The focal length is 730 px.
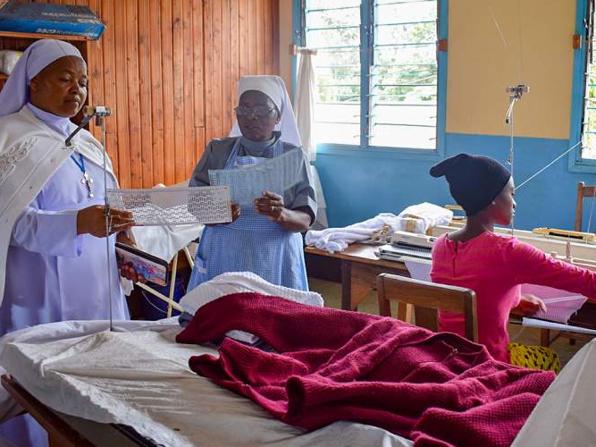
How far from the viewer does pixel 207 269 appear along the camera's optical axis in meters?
2.94

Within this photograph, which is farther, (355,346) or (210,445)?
(355,346)

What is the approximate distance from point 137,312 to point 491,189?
9.58ft

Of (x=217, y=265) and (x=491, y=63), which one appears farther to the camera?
(x=491, y=63)

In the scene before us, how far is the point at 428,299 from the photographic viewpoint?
7.17 ft

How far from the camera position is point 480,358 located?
148 centimetres

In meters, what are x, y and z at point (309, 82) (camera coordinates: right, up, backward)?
(0.09, 1.14, -5.88)

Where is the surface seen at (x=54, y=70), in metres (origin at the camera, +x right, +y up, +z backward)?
(-0.82, 0.52, -2.46)

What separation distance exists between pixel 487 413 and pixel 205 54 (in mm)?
4879

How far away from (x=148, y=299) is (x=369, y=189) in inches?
82.2

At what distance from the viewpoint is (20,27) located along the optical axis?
14.2 ft

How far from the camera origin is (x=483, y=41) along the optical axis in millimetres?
5034

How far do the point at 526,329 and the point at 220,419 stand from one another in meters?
3.64

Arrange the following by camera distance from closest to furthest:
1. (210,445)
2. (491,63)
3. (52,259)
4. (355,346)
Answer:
1. (210,445)
2. (355,346)
3. (52,259)
4. (491,63)

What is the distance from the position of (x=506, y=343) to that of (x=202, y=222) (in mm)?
1112

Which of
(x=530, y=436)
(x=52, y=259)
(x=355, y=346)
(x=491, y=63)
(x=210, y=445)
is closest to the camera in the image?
(x=530, y=436)

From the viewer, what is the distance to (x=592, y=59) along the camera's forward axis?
4.57 m

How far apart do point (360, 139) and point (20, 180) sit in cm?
376

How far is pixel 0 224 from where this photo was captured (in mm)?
2309

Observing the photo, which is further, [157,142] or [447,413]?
[157,142]

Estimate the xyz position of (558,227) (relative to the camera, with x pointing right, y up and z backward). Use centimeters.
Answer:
(174, -3, -482)

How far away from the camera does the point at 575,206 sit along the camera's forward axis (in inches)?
186

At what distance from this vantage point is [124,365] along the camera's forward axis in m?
1.62
